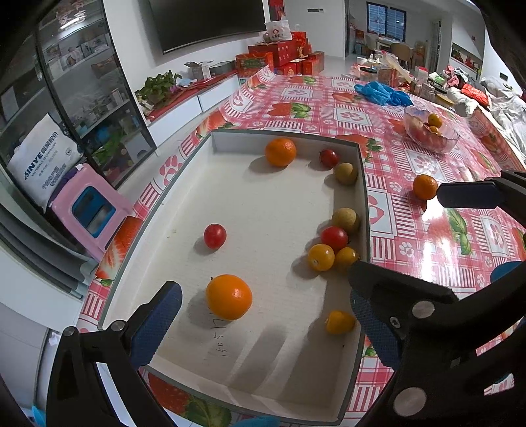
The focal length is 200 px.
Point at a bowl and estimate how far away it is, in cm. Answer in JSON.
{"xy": [420, 137], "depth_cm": 26.0}
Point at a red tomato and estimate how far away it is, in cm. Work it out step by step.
Location: (214, 236)
Edge pixels: (206, 227), (223, 244)
Span in the image = √((223 − 206)² + (244 − 227)²) = 24 px
Actual span ≈ 2.2 cm
Distance = focal length × actual span ÷ span in the image = 200 × 2.2 ÷ 24 = 18.3 cm
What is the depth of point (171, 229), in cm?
21.6
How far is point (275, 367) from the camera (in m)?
0.13
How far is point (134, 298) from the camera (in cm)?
16.9
